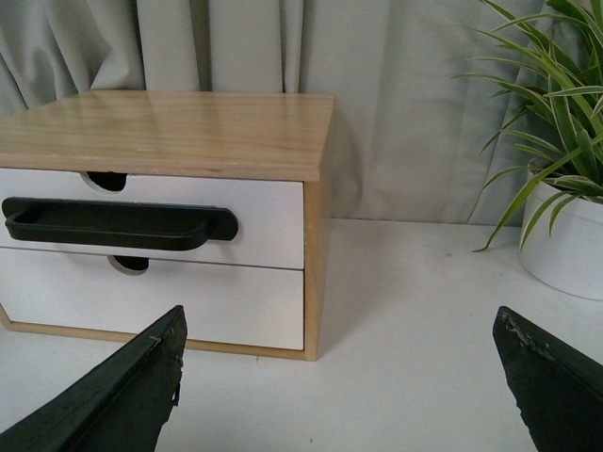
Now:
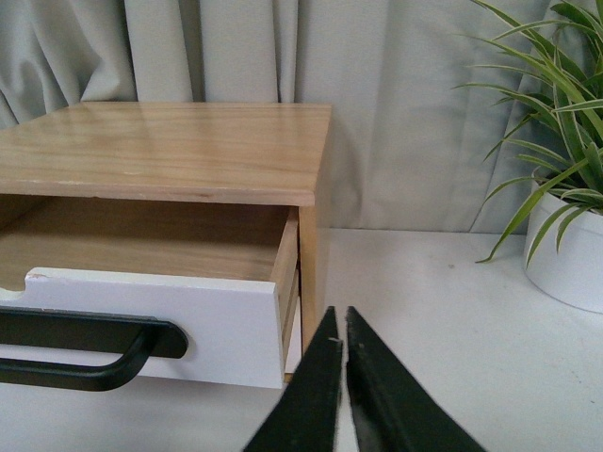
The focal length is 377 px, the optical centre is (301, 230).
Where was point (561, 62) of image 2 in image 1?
[555, 55]
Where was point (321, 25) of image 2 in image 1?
[325, 18]
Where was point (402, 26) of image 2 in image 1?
[404, 20]
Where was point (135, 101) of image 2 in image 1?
[143, 89]
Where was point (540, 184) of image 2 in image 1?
[535, 173]
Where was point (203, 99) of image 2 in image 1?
[210, 88]
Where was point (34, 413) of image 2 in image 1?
[44, 384]
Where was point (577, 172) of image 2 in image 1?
[570, 162]
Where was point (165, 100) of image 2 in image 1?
[172, 89]
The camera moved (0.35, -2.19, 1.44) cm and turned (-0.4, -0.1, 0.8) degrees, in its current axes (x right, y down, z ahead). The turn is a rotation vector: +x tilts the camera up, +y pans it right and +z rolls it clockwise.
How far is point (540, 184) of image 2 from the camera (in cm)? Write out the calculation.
Match in image 1: (535, 173)
Lens distortion: small
Corrected for the turn = (535, 173) rotated by (0.4, 0.1, -0.8) degrees = (535, 167)
Shift in y = 167 - 184 = -17 px
Pixels from centre = 167 - 230 = -63 px
Depth = (focal length * move down - pixels from centre * move ahead) / shift = (377 * (-2.19) - (-63) * 1.44) / (-17) = (-825.63 - (-90.72)) / (-17) = -734.91 / (-17) = 43.2 cm
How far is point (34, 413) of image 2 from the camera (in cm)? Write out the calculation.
Match in image 1: (44, 384)
Lens distortion: small
Corrected for the turn = (44, 384) rotated by (0.4, 0.1, -0.8) degrees = (48, 384)
Shift in y = 384 - 413 = -29 px
Pixels from centre = 384 - 230 = 154 px
Depth = (focal length * move down - pixels from centre * move ahead) / shift = (377 * (-2.19) - 154 * 1.44) / (-29) = (-825.63 - 221.76) / (-29) = -1047.39 / (-29) = 36.1 cm
